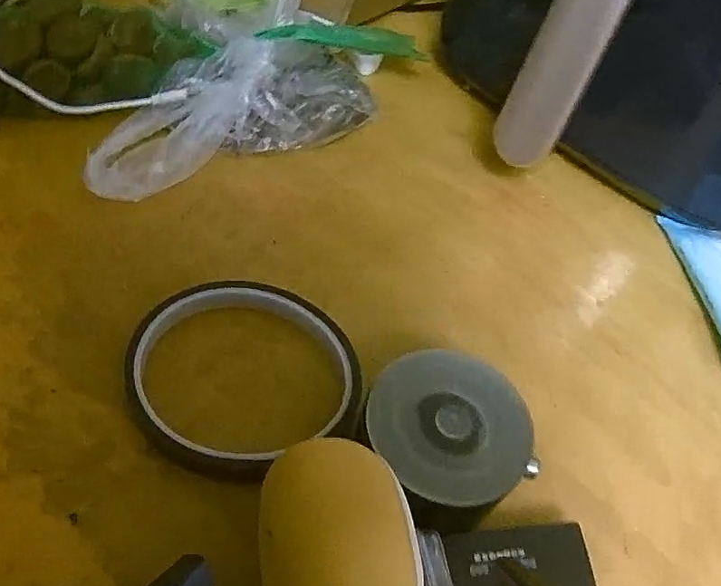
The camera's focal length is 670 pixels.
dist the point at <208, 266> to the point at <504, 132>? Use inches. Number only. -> 6.4
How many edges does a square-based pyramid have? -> Eight edges
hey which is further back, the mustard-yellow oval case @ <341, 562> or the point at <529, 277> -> point at <529, 277>
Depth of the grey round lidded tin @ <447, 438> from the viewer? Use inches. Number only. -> 8.4
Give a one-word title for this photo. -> Tabletop
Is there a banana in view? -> No, there is no banana in view.
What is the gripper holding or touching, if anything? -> Possibly the yellow oval object; contact isn't clear
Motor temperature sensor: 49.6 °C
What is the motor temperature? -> 49.6 °C
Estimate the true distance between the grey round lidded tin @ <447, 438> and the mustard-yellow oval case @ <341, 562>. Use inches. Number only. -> 2.4
